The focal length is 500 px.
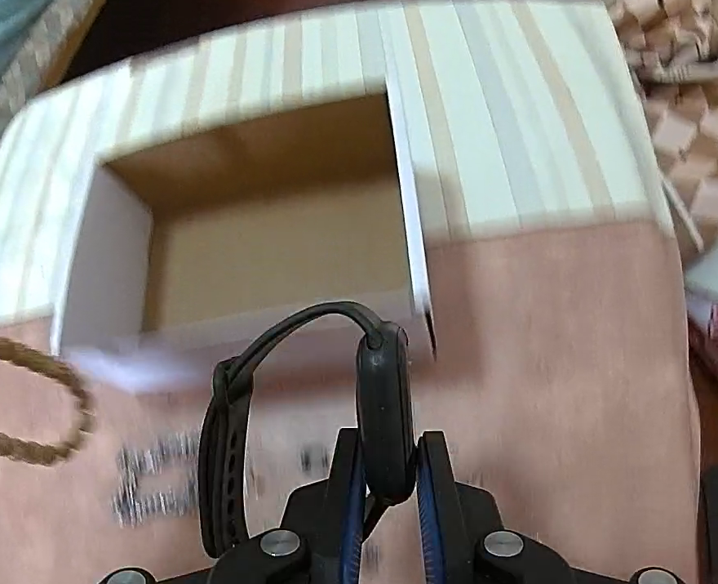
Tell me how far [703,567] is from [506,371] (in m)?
0.57

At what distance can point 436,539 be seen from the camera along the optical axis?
0.269ft

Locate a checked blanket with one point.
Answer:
(712, 121)

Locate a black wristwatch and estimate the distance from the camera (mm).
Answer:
(386, 416), 105 mm

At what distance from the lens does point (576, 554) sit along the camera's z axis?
0.20 m

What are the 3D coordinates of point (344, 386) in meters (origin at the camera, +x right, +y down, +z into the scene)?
(-0.007, 0.048, 0.252)

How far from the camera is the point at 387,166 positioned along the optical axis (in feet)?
0.97

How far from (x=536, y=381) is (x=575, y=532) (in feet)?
0.25

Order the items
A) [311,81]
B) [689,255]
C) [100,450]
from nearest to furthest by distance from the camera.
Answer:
[100,450] → [311,81] → [689,255]

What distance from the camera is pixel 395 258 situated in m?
0.27

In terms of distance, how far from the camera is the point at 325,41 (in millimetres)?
362

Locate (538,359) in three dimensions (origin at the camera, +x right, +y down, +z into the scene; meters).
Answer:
(0.089, 0.033, 0.237)

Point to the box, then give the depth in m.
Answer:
(247, 243), 0.295 m

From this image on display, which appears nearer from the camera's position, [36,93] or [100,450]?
[100,450]

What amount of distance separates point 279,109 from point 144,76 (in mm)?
239

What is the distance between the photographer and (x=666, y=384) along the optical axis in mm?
217

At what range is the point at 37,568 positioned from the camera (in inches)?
9.60

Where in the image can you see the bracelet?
(11,399)

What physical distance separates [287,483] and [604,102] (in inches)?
11.99

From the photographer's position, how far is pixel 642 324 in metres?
0.23

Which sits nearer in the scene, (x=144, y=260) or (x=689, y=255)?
(x=144, y=260)
